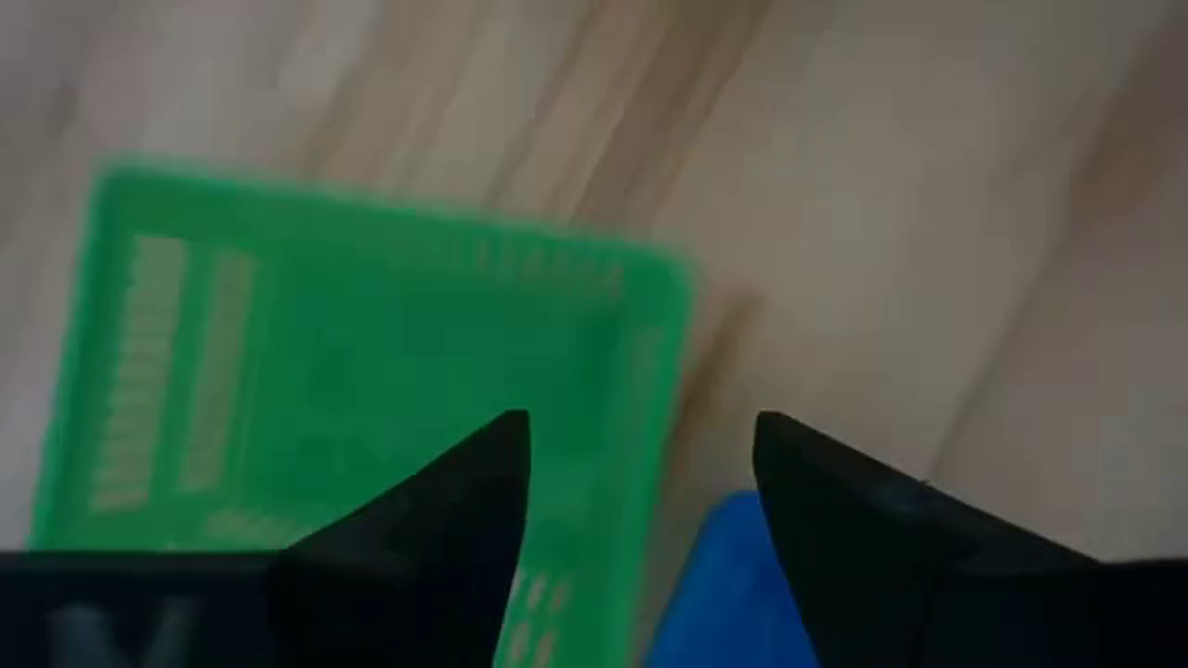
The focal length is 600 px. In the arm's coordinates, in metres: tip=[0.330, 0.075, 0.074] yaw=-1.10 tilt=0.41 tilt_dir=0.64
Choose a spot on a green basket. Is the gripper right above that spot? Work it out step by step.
Green basket: at (316, 327)
Going straight down, the gripper lands at: (650, 416)
Gap right in the picture ≈ -0.104 m
Gap up in the picture ≈ 0.027 m
Picture right, in the arm's axes = (cos(yaw), sin(yaw)) = (cos(-1.10), sin(-1.10)) = (0.454, -0.891)
Picture up, in the arm's axes = (-sin(yaw), cos(yaw)) = (0.891, 0.454)
Move = gap right · picture right + gap up · picture up = -0.104 · (0.454, -0.891) + 0.027 · (0.891, 0.454) = (-0.023, 0.105) m
New position = tip + move = (0.330, 0.075) + (-0.023, 0.105) = (0.307, 0.180) m
Distance to move = √((-0.023)² + 0.105²) = 0.107 m
Lined up (within 0.02 m)? 0.107 ≥ 0.02, so no
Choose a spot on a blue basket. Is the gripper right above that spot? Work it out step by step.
Blue basket: at (732, 624)
Going straight down, the gripper lands at: (650, 416)
Gap right in the picture ≈ 0.026 m
Gap up in the picture ≈ -0.066 m
Picture right, in the arm's axes = (cos(yaw), sin(yaw)) = (cos(-1.10), sin(-1.10)) = (0.454, -0.891)
Picture up, in the arm's axes = (-sin(yaw), cos(yaw)) = (0.891, 0.454)
Move = gap right · picture right + gap up · picture up = 0.026 · (0.454, -0.891) + (-0.066) · (0.891, 0.454) = (-0.047, -0.053) m
New position = tip + move = (0.330, 0.075) + (-0.047, -0.053) = (0.283, 0.022) m
Distance to move = √((-0.047)² + (-0.053)²) = 0.071 m
Lined up (within 0.02 m)? 0.071 ≥ 0.02, so no
